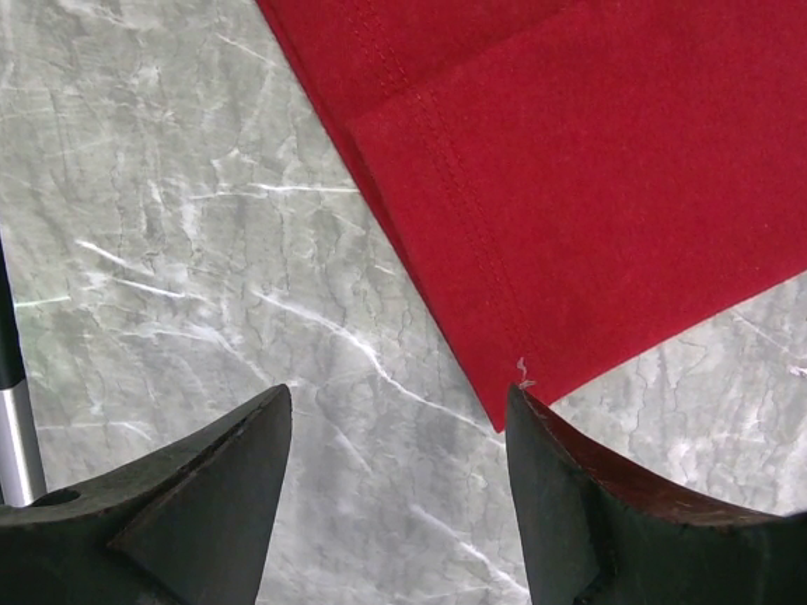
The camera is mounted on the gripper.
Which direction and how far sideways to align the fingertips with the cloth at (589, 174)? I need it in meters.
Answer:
right 0.058 m
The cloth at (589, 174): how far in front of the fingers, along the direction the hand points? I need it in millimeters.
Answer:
approximately 64 mm
